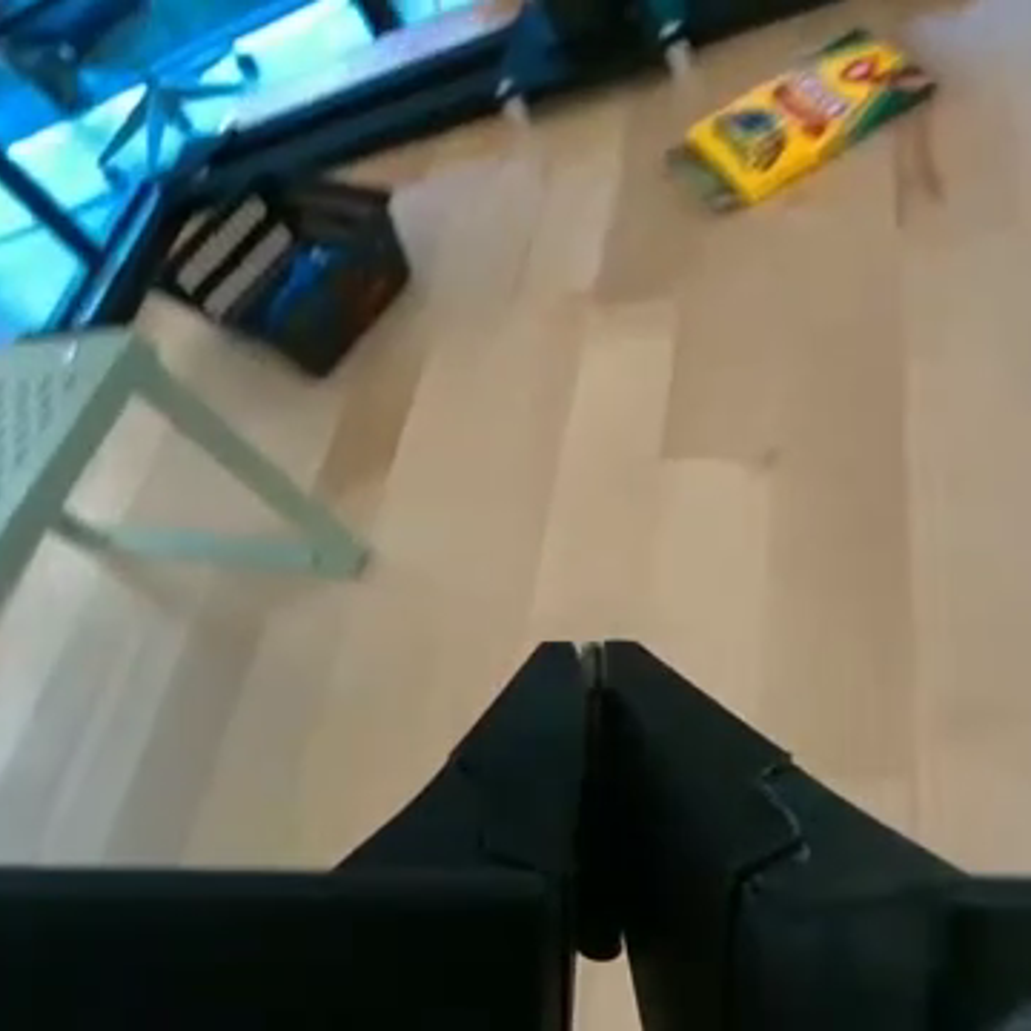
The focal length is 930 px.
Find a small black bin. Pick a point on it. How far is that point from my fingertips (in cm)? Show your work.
Where the fingertips would meet: pixel (583, 686), depth ~ 11.0 cm
Small black bin: pixel (333, 267), depth ~ 50.7 cm
Ahead = object depth - fingertip depth = 50.7 - 11.0 = 39.7 cm
Right of the fingertips ~ -10.0 cm
Down from the fingertips ~ -16.0 cm
Distance = sqrt(ahead**2 + right**2 + down**2) = sqrt(39.7**2 + (-10.0)**2 + (-16.0)**2) = 44.0 cm
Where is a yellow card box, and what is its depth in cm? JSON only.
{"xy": [817, 110], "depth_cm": 44.5}
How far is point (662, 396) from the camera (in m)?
0.40
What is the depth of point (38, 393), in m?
0.33
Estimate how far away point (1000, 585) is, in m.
0.29
